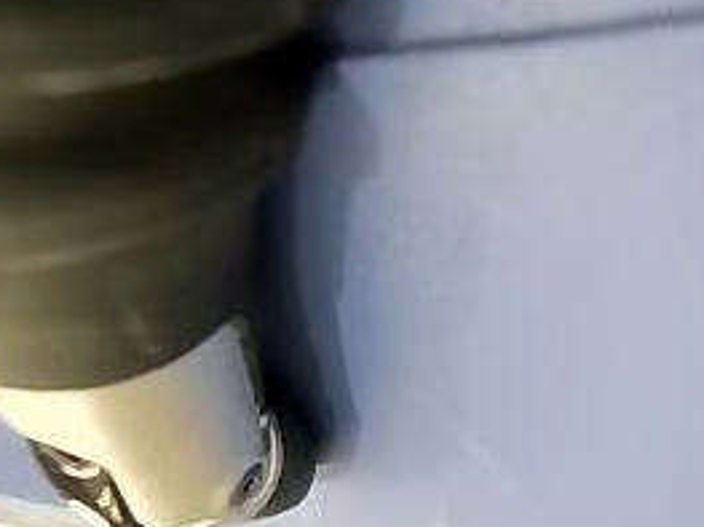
How far are the spot at [172, 308] and the spot at [558, 57] from each other in inches? 1.6 inches
which of the spot at [156, 480] and the spot at [576, 193] does the camera see from farther away the spot at [156, 480]
The spot at [691, 145] is less than 4.8 inches from camera, true? Reply YES or NO. YES
How far does the spot at [421, 498] lie from the point of view of this shot in inches? 3.7 inches
For this image, determine the depth of the spot at [558, 57]. Report lengths in inches. 2.5 inches
